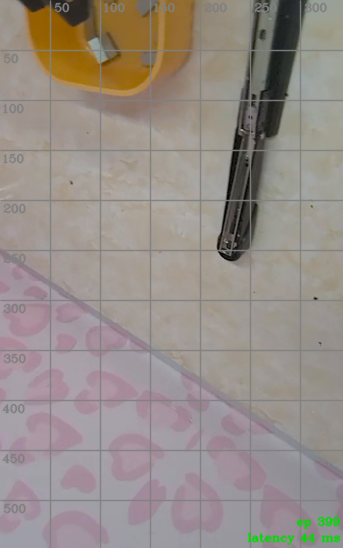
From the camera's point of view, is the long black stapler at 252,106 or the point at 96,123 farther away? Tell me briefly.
Probably the point at 96,123.

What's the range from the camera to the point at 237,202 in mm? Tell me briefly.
Approximately 446 millimetres.

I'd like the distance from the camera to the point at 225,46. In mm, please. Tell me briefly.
It's roughly 397 millimetres from the lens.

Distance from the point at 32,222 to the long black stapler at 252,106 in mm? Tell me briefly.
I'd say 427 millimetres.

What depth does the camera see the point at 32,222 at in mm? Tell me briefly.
705 millimetres, roughly.

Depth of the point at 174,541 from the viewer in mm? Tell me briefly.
It's roughly 548 millimetres from the lens.

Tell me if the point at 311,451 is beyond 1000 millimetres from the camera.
no

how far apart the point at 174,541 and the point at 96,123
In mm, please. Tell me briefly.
About 484 millimetres, straight-line.

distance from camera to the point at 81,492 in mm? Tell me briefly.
569 millimetres.

